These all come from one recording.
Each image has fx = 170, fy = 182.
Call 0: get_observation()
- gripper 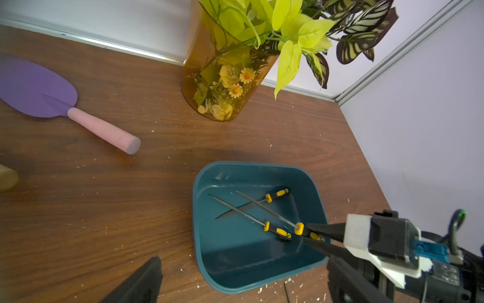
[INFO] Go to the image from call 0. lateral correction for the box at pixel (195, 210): left
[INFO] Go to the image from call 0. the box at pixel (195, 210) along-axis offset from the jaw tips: 10.7 cm
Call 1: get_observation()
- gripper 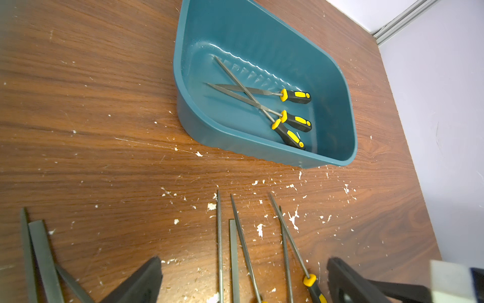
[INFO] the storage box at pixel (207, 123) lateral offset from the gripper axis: 2.8 cm left
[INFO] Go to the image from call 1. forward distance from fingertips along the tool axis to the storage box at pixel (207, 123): 7.4 cm
